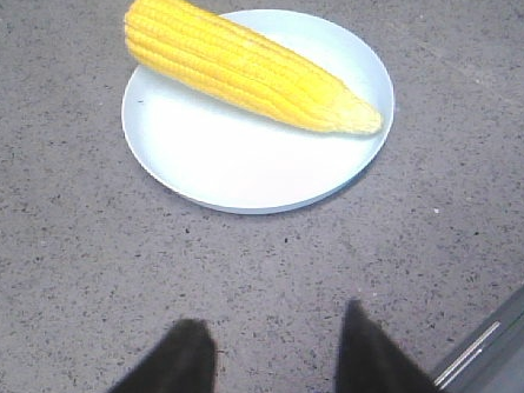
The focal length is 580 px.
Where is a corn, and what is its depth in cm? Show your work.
Location: (200, 48)
Edge pixels: (125, 16), (379, 127)
Size in pixels = √((379 - 125)² + (127 - 16)²) = 277 px
True size ≈ 18.2 cm
Distance from the camera = focal length × true size / size in pixels = 580 × 18.2 / 277 = 38.1 cm
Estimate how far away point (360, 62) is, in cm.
41.5
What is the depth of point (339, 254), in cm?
34.4
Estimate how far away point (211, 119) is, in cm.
40.3
